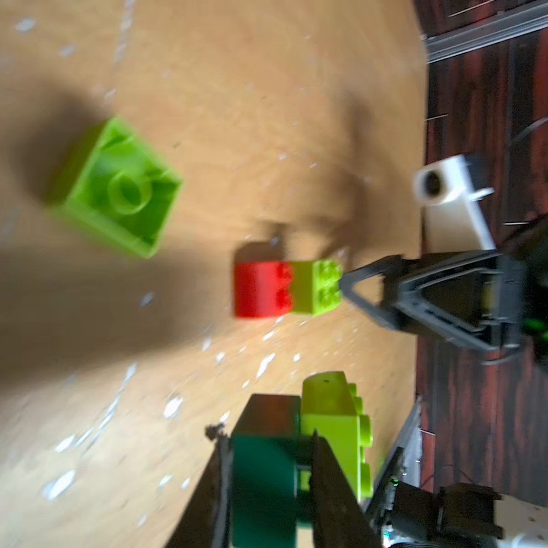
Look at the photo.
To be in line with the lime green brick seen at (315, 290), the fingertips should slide 30 millimeters to the right.
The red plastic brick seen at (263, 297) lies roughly 94 millimeters from the fingertips.
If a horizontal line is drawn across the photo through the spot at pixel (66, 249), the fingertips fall below it.
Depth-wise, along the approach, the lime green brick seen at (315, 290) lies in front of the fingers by 103 millimeters.
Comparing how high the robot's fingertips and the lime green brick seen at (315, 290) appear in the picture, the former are lower.
